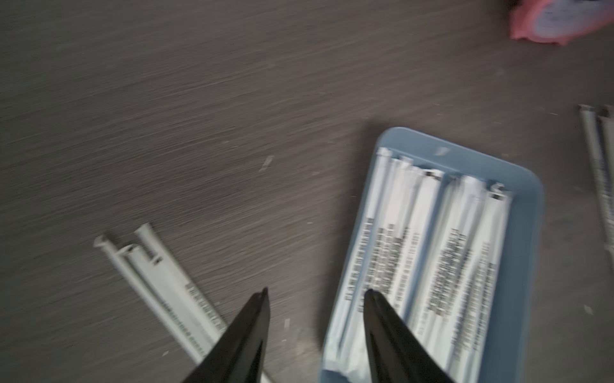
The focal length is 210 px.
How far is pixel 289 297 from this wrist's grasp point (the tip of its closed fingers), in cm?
16.1

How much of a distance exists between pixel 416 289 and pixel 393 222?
7.4cm

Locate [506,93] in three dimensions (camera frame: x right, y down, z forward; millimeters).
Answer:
(267, -118, 293)

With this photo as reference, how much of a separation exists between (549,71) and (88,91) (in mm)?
616

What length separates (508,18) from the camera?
0.313m

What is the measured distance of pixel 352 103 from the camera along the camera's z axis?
28.0 centimetres

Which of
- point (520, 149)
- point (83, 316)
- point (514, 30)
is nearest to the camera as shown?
point (83, 316)

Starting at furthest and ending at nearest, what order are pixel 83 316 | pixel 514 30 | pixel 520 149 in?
pixel 514 30 → pixel 520 149 → pixel 83 316

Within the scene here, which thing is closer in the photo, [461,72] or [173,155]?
[173,155]

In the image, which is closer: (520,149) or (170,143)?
(170,143)

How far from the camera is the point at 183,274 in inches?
9.32

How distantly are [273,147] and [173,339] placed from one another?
0.737 ft

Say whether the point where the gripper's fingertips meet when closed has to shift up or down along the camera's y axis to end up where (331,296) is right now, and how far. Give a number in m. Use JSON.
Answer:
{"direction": "down", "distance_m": 0.066}

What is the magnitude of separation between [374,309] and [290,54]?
0.298 m

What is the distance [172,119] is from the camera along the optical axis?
0.265m

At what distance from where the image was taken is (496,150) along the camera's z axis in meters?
0.279

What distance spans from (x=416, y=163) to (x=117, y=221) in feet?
1.162

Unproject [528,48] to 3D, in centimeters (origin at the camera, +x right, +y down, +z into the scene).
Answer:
(31.1, -18.5, 30.6)

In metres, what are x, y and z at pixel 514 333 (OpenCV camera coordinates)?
(0.200, 0.137, 0.211)

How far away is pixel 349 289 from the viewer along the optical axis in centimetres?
23.0

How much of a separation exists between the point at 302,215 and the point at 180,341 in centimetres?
17.9

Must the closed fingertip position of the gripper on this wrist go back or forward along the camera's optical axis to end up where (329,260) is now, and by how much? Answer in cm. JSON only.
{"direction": "forward", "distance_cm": 15.2}

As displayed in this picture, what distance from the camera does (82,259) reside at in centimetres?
23.6

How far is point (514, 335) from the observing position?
0.211 meters

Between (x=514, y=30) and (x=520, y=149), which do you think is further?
(x=514, y=30)

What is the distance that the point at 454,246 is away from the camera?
0.244 meters

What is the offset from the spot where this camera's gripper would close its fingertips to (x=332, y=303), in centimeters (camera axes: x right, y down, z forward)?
(2.4, 7.3, 14.4)
